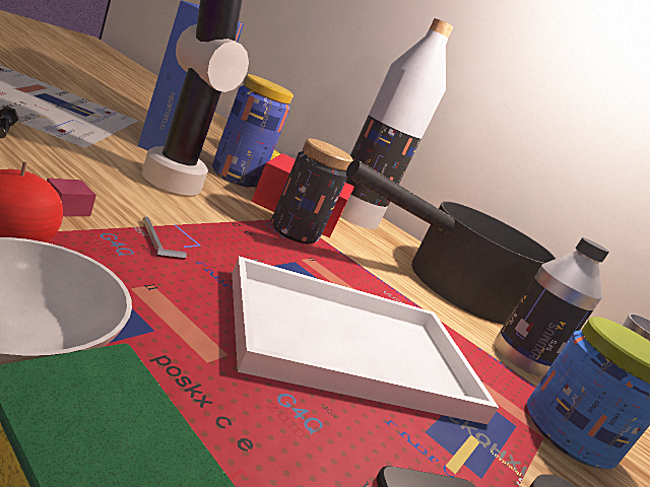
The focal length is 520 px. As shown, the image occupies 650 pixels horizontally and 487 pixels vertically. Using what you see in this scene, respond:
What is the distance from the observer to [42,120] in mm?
644

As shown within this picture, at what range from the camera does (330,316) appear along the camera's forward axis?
1.598ft

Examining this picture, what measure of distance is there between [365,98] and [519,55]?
26.8 cm

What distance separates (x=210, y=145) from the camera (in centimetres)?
85.8

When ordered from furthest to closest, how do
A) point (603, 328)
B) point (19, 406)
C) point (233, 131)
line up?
point (233, 131)
point (603, 328)
point (19, 406)

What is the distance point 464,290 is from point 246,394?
0.381 m

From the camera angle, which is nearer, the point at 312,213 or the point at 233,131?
the point at 312,213

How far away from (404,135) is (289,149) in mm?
342

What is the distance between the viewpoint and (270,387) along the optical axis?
14.28 inches

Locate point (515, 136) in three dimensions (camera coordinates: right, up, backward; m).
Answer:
(0.290, 0.163, -0.785)

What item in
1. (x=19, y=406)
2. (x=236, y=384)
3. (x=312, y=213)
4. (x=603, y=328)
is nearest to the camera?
(x=19, y=406)

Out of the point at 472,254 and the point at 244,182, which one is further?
the point at 244,182

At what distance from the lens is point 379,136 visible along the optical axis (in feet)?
2.455

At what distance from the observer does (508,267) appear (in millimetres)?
627

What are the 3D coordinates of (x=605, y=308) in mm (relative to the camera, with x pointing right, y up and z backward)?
(398, -93, -732)

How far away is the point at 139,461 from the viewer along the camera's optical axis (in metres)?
0.219

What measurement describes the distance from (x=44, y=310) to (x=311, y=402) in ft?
0.615

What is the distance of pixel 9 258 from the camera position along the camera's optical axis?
13.11 inches

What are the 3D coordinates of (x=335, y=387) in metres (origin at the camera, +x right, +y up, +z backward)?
(0.008, -0.107, -0.386)

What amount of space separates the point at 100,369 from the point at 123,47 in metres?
1.254

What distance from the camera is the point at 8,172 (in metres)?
0.361

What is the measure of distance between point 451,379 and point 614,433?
0.443 feet
